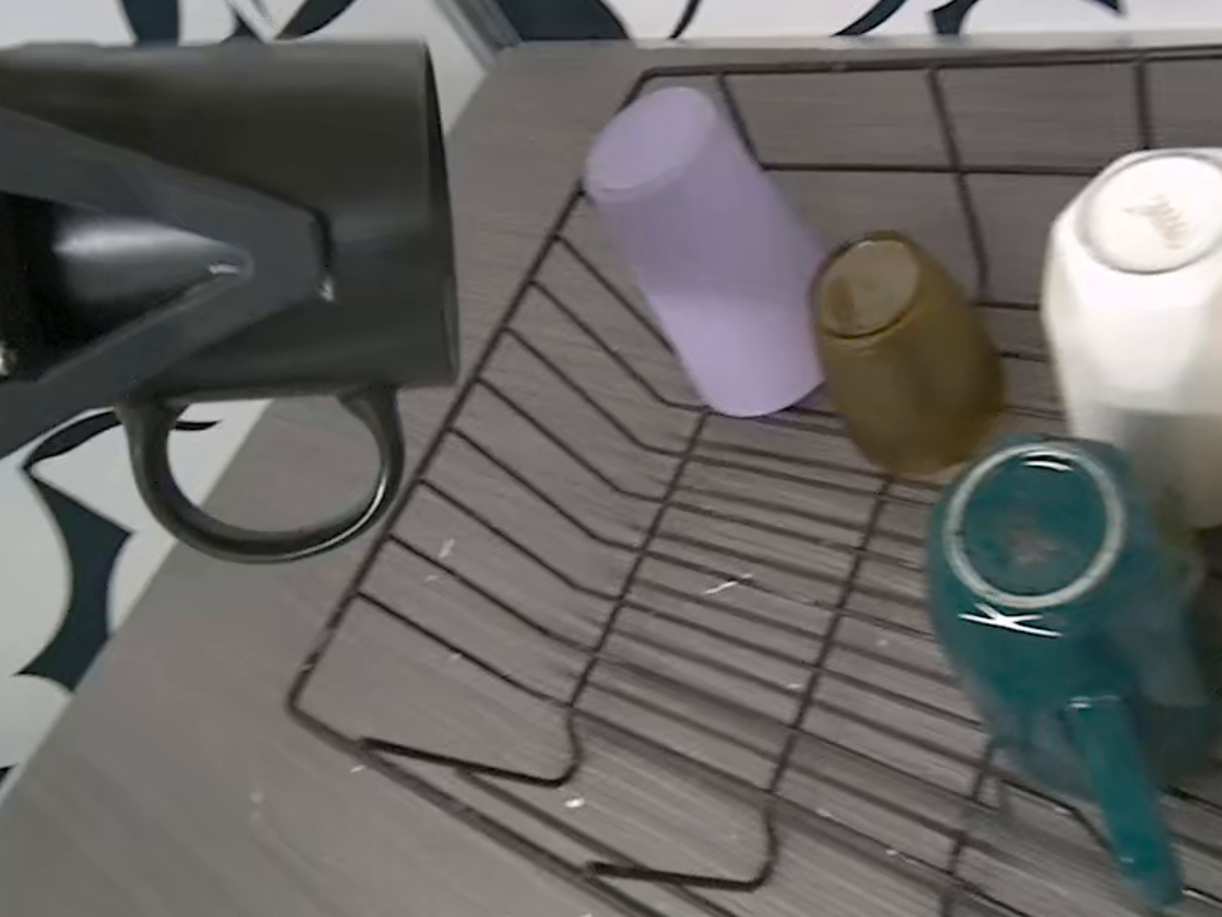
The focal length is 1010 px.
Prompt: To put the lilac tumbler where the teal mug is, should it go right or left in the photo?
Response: Right.

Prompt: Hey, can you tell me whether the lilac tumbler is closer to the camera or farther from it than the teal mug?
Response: Farther.

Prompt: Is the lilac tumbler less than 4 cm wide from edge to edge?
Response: Nope.

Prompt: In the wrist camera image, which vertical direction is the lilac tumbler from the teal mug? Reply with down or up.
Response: Up.

